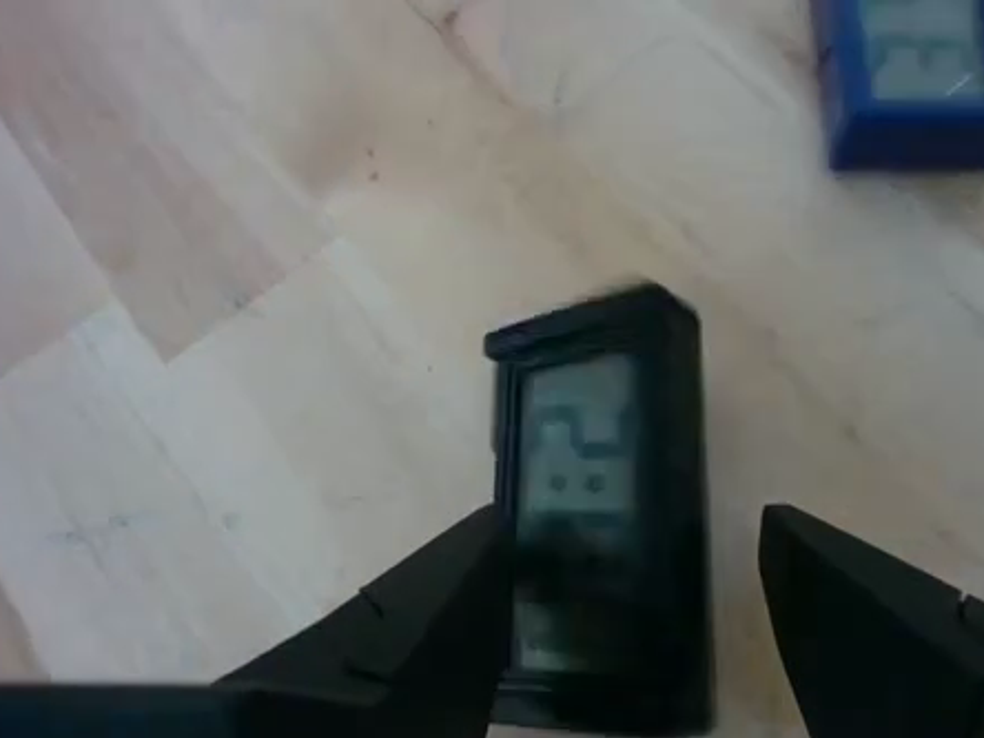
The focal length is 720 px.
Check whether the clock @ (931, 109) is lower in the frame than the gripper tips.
no
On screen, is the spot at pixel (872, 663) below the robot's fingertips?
yes
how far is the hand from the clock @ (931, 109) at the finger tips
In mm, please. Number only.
91
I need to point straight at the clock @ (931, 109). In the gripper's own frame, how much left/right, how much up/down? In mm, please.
53 right, then 62 up
